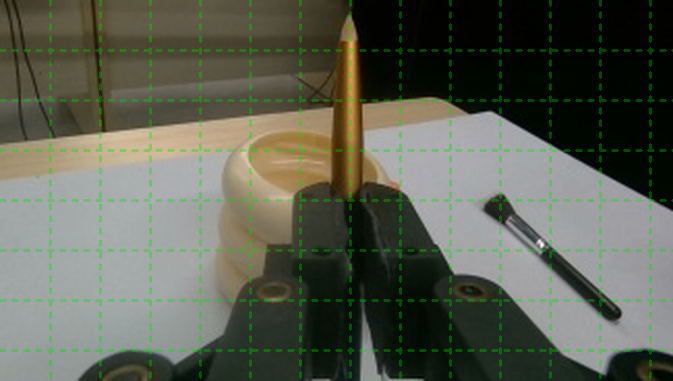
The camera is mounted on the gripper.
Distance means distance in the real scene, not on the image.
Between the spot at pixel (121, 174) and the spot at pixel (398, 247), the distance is 35.2 cm.
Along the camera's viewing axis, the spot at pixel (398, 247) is 7.9 cm out.
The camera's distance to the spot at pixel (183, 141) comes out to 47.3 cm.
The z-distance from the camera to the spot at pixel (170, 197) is 36.1 cm.
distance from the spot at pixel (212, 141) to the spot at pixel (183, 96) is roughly 133.5 cm
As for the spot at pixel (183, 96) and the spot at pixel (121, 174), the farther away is the spot at pixel (183, 96).
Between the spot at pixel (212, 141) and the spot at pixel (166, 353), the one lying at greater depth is the spot at pixel (212, 141).
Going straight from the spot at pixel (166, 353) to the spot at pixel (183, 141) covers 27.7 cm.
